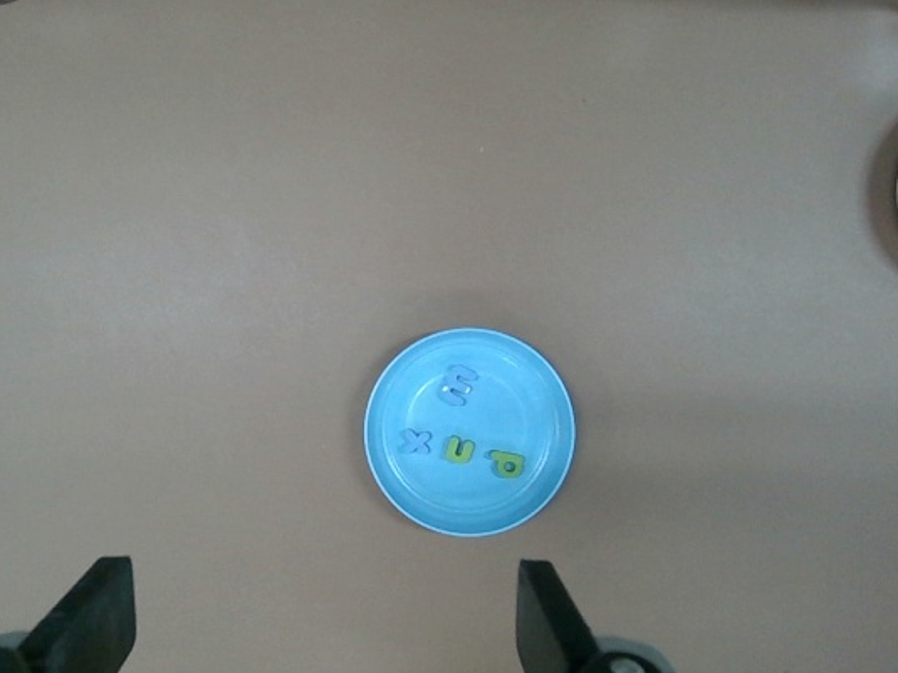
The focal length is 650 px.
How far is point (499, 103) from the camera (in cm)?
64.3
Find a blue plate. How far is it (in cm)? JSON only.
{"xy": [470, 412], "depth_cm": 64.1}
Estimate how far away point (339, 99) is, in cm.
64.9
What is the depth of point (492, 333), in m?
0.618
